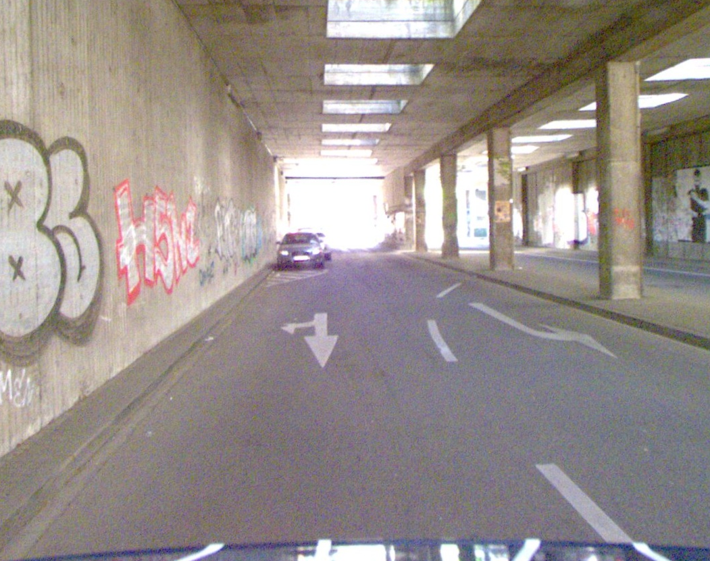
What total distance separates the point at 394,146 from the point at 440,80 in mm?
11926

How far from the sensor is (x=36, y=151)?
4.48 meters

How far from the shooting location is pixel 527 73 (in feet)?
43.3

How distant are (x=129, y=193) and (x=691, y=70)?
1404 centimetres

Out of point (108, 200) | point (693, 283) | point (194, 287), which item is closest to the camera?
point (108, 200)

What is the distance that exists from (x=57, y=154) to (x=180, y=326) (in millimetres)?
4647

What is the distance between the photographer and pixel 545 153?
30850 millimetres

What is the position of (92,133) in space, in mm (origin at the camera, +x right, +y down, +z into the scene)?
(-2512, -1396, 5636)

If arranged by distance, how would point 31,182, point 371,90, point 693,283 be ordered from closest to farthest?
1. point 31,182
2. point 371,90
3. point 693,283

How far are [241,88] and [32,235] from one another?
10.6m

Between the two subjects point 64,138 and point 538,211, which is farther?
point 538,211

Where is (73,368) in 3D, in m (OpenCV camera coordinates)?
(-2.42, 0.74, 5.20)

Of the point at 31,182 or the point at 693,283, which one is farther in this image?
the point at 693,283

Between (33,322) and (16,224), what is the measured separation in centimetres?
75

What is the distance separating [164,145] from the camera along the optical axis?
8.36 metres

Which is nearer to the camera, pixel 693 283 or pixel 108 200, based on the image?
pixel 108 200

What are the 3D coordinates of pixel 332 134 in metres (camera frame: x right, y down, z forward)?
(-0.91, -5.32, 21.98)

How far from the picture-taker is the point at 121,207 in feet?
21.2

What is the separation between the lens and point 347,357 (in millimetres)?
7985

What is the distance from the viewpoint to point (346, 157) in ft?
98.8

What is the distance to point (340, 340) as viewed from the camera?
913 cm

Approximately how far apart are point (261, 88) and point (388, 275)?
7.69 metres

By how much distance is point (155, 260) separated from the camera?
7.83 m
